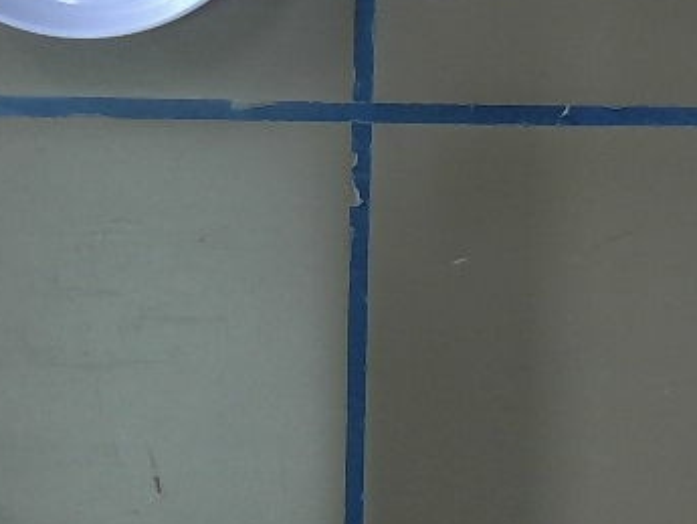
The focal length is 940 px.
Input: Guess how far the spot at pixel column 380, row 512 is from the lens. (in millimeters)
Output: 500 millimeters, roughly.
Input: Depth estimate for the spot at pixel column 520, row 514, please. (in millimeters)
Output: Looks like 502 millimeters.
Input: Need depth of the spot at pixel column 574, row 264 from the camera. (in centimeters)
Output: 48.0 centimeters.
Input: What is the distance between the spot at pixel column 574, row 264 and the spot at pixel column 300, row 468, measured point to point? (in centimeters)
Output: Around 17.9 centimeters.
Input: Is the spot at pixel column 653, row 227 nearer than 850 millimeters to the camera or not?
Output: yes
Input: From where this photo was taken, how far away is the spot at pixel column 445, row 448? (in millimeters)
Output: Looks like 495 millimeters.
